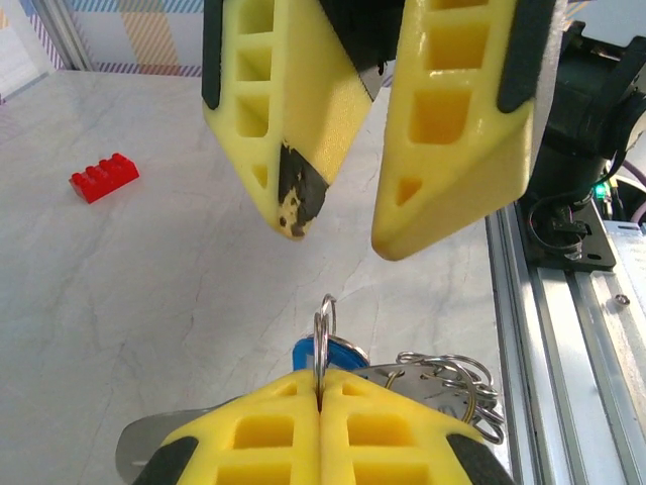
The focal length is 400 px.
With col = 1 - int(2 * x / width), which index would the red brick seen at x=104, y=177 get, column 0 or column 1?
column 1

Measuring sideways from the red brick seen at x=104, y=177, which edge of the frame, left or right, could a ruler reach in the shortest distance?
left

